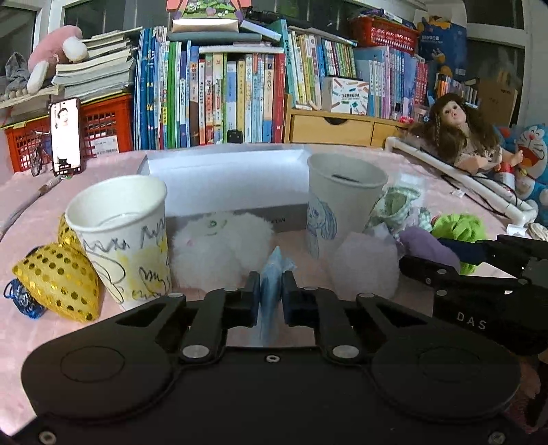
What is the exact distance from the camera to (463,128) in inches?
17.80

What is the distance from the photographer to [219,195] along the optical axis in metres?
0.334

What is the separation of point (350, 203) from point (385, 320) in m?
0.139

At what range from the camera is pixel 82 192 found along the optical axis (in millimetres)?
147

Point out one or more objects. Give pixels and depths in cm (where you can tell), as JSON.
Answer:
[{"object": "white box", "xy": [232, 181], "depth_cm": 37.7}, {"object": "white fluffy plush", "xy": [219, 240], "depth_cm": 19.5}, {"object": "light blue soft packet", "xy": [274, 267]}, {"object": "gold sequin heart", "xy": [58, 277], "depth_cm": 13.2}, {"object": "scribbled paper cup", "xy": [123, 236], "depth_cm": 12.7}]

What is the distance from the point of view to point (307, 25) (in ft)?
1.741

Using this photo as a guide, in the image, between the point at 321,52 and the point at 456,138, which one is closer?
the point at 456,138

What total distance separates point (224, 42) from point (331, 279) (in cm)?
54.7

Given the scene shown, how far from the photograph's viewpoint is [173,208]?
301mm

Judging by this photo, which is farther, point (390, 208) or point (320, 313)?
point (390, 208)

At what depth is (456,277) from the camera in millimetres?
133

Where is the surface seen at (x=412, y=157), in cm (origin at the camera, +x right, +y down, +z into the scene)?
(36.7, -15.3, 58.4)

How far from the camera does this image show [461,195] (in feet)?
1.346

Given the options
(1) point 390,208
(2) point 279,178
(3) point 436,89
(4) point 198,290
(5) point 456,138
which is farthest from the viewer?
(3) point 436,89

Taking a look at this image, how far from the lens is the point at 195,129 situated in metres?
0.566

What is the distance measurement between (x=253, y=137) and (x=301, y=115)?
0.133 m

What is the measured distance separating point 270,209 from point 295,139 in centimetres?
39.7

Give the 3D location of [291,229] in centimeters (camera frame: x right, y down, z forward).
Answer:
(2.0, 1.5, 27.4)
